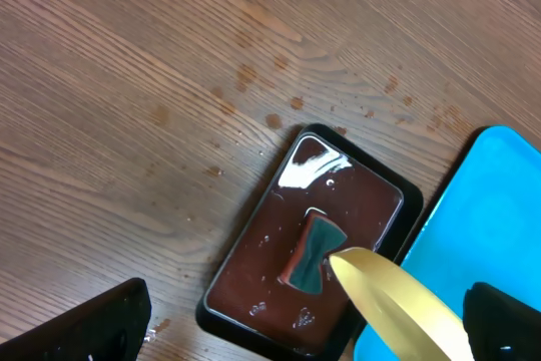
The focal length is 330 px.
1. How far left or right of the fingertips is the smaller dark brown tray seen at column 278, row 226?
left: 0.038 m
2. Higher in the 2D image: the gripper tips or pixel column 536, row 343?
the gripper tips
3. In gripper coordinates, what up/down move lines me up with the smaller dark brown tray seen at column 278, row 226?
down: 0.160 m
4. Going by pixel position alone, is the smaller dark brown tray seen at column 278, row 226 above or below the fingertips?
above
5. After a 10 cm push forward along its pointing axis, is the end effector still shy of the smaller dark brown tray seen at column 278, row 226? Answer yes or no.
yes
